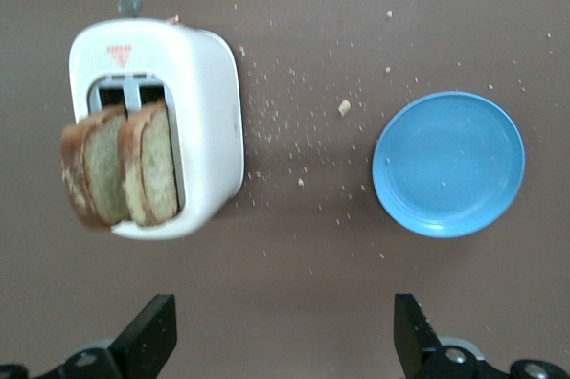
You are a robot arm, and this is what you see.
Based on the image, should the gripper go right or left to steer clear of the blue plate at pixel (x=448, y=165)?
Answer:
left
Is the white toaster horizontally offset to the right of the gripper? (Y/N)
Answer:
N.
Which way in the image should the gripper move, vertically, to close in on the white toaster? Reply with up or down.
Answer:
up
